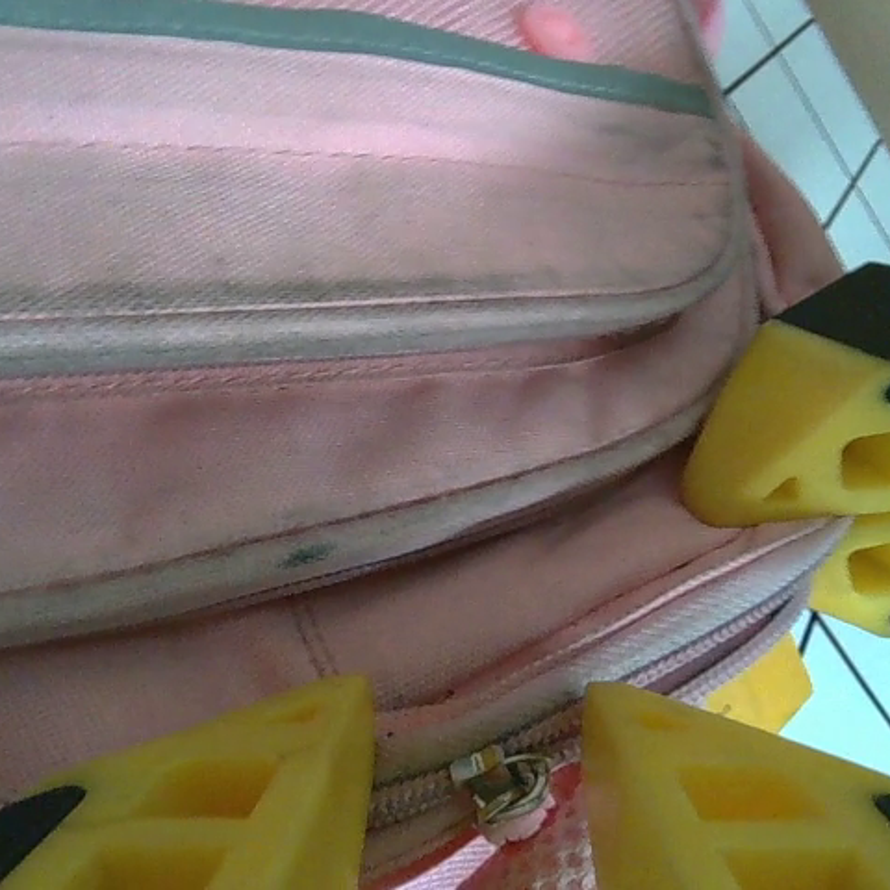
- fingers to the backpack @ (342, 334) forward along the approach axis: 34 millimeters
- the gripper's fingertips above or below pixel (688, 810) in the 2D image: above
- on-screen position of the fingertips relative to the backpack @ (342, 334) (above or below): below
